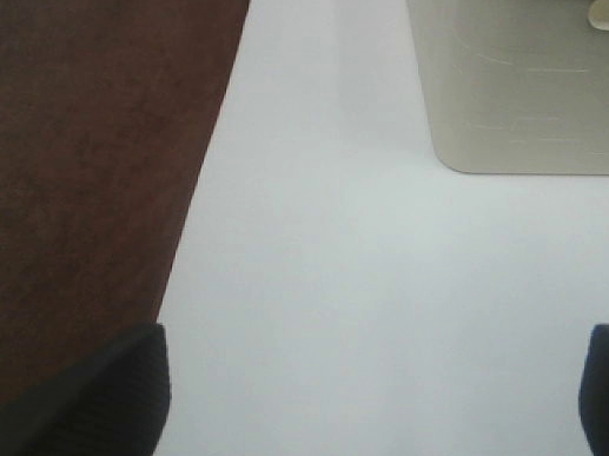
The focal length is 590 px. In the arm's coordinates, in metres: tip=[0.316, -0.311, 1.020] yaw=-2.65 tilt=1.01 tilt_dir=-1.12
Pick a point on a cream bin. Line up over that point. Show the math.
Cream bin: pixel (554, 83)
Where the gripper would land: below the picture
Gap right in the picture ~ 0.144 m
Gap up in the picture ~ 0.281 m
Picture right, in the arm's axes = (cos(yaw), sin(yaw)) = (cos(-2.65), sin(-2.65)) = (-0.882, -0.472)
Picture up, in the arm's axes = (-sin(yaw), cos(yaw)) = (0.472, -0.882)
Move = gap right * picture right + gap up * picture up = 0.144 * (-0.882, -0.472) + 0.281 * (0.472, -0.882) = (0.006, -0.316) m
Target = tip + move = (0.316, -0.311) + (0.006, -0.316) = (0.322, -0.627) m
Distance to move = sqrt(0.006**2 + (-0.316)**2) = 0.316 m
Lined up before moving (within 0.02 m)? 0.316 >= 0.02, so no
